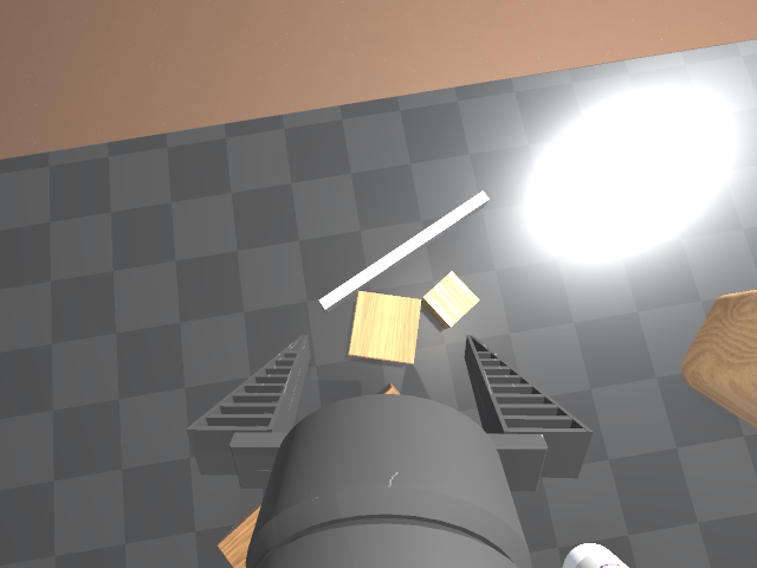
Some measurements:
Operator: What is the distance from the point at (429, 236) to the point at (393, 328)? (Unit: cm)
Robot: 9.3
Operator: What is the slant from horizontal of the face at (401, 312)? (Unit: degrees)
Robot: 0
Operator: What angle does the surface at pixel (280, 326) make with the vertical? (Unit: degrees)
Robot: 90
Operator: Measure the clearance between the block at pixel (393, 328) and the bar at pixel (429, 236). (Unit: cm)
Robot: 0.7
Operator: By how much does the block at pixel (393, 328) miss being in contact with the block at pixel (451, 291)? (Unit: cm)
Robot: 0.5
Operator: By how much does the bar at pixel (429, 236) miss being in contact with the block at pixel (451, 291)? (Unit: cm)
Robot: 3.4
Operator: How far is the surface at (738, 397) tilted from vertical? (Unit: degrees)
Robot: 0
